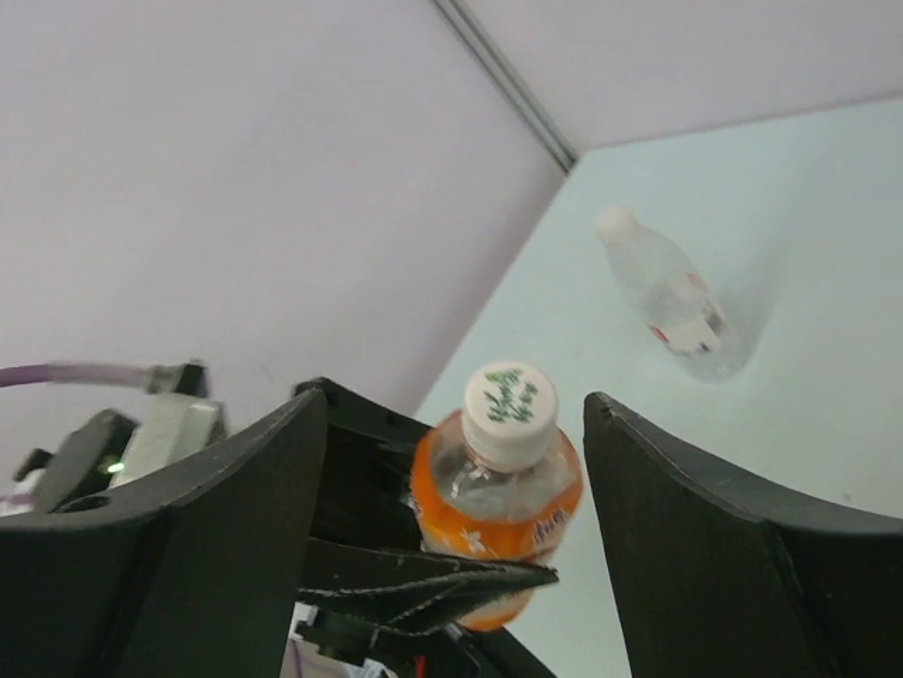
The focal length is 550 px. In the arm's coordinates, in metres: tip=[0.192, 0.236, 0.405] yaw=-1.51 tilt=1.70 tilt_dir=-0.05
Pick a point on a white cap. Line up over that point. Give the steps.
White cap: at (510, 417)
Where the gripper would land: below the picture
Offset right in the picture ≈ -0.002 m
Offset up in the picture ≈ 0.015 m
Picture right, in the arm's axes = (cos(yaw), sin(yaw)) = (cos(-1.51), sin(-1.51)) = (0.061, -0.998)
Picture up, in the arm's axes = (-sin(yaw), cos(yaw)) = (0.998, 0.061)
Move = offset right · picture right + offset up · picture up = -0.002 · (0.061, -0.998) + 0.015 · (0.998, 0.061) = (0.015, 0.003) m
Target = tip + move = (0.192, 0.236) + (0.015, 0.003) = (0.207, 0.239) m
Length of the move = √(0.015² + 0.003²) = 0.015 m
Lined up before moving (within 0.02 m)? 0.015 < 0.02, so yes
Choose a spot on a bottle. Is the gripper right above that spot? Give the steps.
Bottle: at (497, 476)
Where the gripper would land: below the picture
Offset right in the picture ≈ -0.022 m
Offset up in the picture ≈ 0.013 m
Picture right, in the arm's axes = (cos(yaw), sin(yaw)) = (cos(-1.51), sin(-1.51)) = (0.061, -0.998)
Picture up, in the arm's axes = (-sin(yaw), cos(yaw)) = (0.998, 0.061)
Move = offset right · picture right + offset up · picture up = -0.022 · (0.061, -0.998) + 0.013 · (0.998, 0.061) = (0.012, 0.023) m
Target = tip + move = (0.192, 0.236) + (0.012, 0.023) = (0.204, 0.259) m
Length of the move = √(0.012² + 0.023²) = 0.026 m
Lined up (within 0.02 m)? 0.026 ≥ 0.02, so no
